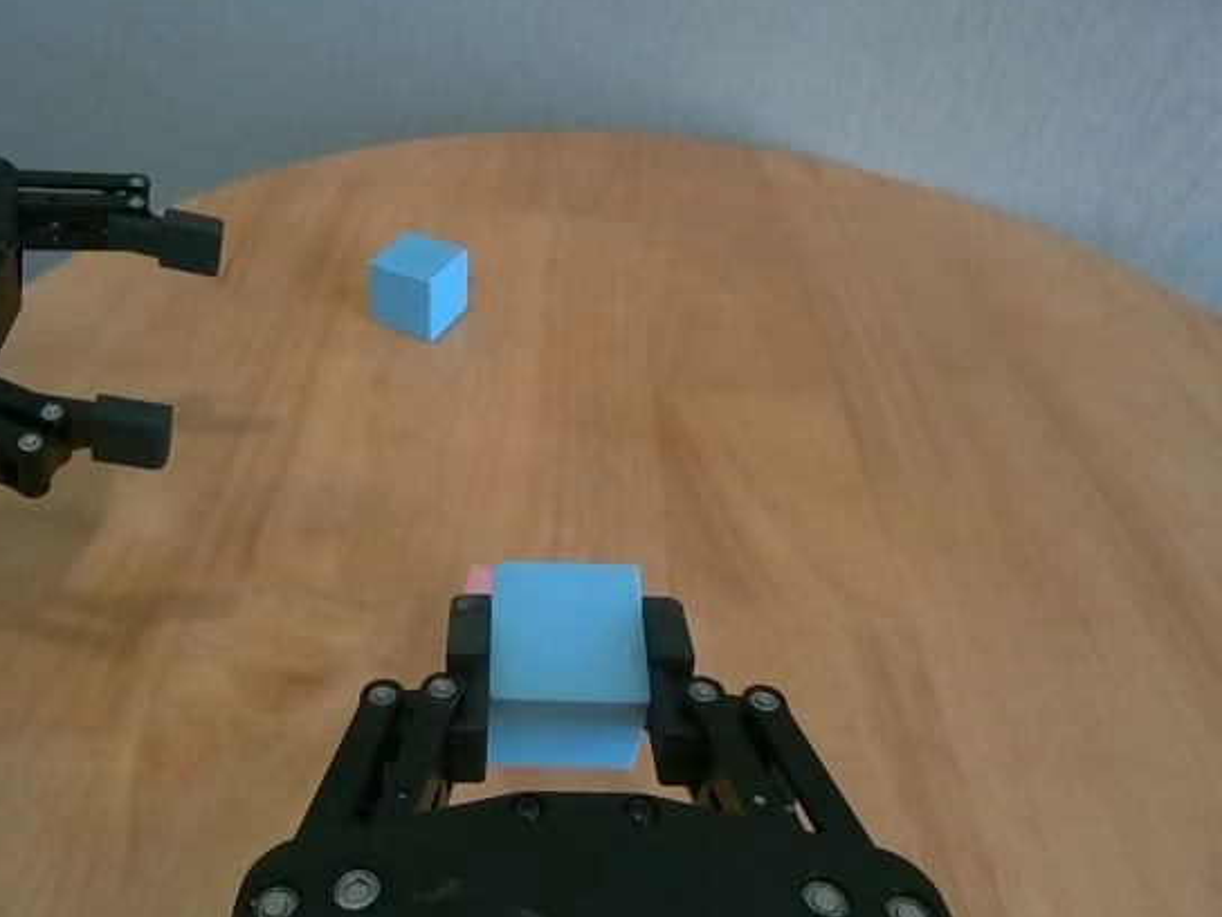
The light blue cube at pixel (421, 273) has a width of 0.039 m.
